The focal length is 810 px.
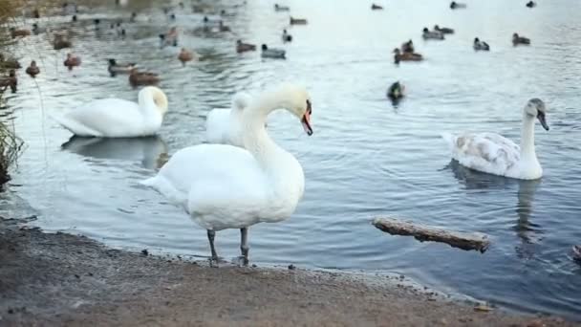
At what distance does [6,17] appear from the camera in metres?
10.2

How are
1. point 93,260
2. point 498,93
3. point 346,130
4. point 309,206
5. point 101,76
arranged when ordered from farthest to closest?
point 101,76, point 498,93, point 346,130, point 309,206, point 93,260

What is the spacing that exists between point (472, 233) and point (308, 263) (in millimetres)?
2020

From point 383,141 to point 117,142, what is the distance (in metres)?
5.42

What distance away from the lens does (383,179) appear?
12.5 meters

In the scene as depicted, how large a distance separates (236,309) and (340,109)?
1182 centimetres

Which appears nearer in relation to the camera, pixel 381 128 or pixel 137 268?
pixel 137 268

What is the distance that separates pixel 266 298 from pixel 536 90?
14.3 meters

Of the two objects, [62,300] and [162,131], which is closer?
[62,300]

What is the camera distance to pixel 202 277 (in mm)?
7840

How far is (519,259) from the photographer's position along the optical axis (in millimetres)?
8773

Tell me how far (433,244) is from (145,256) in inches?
127

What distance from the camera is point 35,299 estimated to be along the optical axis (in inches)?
281

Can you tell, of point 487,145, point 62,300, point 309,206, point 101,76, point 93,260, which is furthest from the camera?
point 101,76

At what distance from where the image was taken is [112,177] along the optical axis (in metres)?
13.2

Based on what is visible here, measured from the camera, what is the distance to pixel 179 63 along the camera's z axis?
93.6 feet

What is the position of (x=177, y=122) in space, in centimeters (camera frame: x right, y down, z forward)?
(-250, -90, 1780)

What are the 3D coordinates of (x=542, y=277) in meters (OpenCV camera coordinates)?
(2.56, 1.16, 8.19)

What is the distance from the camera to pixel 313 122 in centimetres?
1691

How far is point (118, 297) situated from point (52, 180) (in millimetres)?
6187

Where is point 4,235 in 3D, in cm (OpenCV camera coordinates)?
(-326, 82, 919)

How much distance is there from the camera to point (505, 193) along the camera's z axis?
11922mm

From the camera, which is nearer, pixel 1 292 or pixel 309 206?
pixel 1 292
